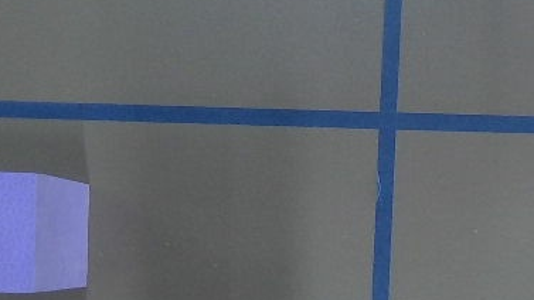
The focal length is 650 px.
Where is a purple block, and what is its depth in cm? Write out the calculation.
Location: (2, 232)
Opposite edges: (2, 292), (5, 173)
Apparent size = √((5 − 2)² + (292 − 173)²) = 119 px
Physical size ≈ 6.0 cm
Depth = focal length × physical size ÷ apparent size = 650 × 6.0 ÷ 119 = 32.8 cm
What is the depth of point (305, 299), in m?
0.38
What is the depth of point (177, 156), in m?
0.39
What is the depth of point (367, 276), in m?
0.38
